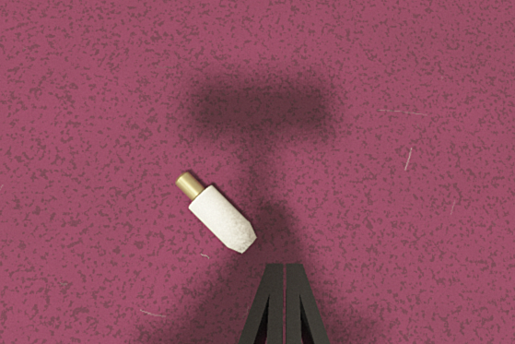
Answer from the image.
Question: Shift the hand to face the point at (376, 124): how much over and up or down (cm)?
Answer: It needs 5.0 centimeters right and 0.2 centimeters up.

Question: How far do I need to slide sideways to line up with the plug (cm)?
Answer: Around 3.1 centimeters left.

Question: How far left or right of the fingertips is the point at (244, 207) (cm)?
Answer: Something like 2.1 centimeters left.

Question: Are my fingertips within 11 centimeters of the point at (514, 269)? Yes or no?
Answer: no

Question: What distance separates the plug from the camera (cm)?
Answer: I'd say 16.1 centimeters.

